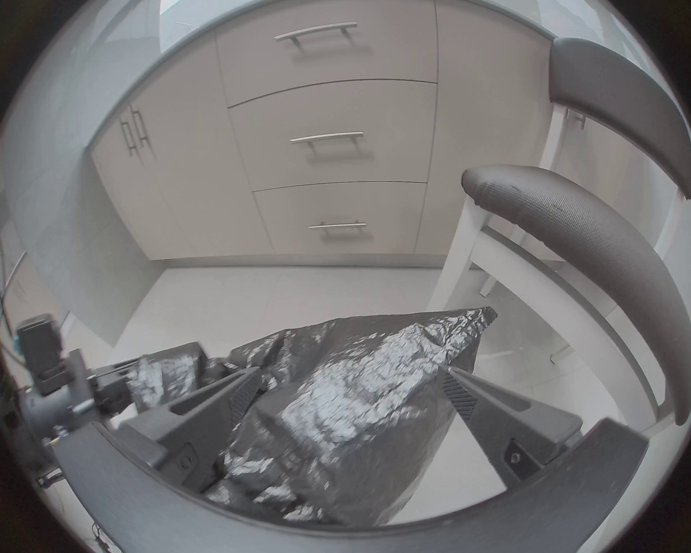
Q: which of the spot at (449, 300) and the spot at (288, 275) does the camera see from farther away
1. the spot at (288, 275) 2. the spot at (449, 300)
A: 1.
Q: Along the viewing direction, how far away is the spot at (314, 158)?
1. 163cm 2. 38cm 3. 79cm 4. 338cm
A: 2.
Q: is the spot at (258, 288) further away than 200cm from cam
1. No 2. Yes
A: 1.
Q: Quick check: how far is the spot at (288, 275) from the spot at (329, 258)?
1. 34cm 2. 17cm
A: 2.
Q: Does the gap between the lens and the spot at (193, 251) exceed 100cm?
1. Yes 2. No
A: 2.
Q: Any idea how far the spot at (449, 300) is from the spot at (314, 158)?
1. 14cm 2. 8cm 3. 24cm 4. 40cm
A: 4.
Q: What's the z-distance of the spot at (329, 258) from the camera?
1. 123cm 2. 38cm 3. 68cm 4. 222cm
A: 3.
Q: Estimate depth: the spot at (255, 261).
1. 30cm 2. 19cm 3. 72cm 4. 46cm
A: 3.
